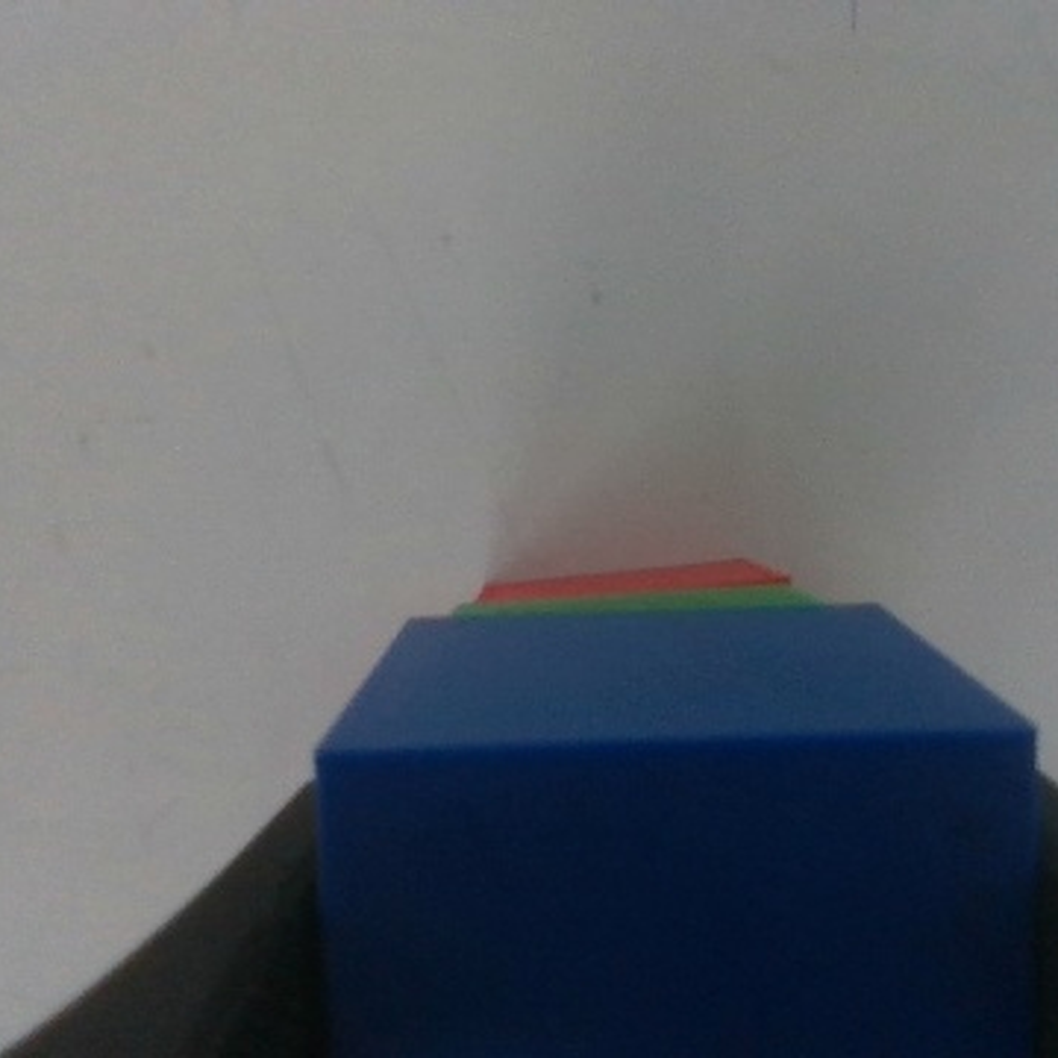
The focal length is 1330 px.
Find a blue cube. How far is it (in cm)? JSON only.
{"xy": [680, 812], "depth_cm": 10.7}
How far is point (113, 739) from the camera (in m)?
0.239
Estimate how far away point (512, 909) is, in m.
0.105
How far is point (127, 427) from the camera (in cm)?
23.8
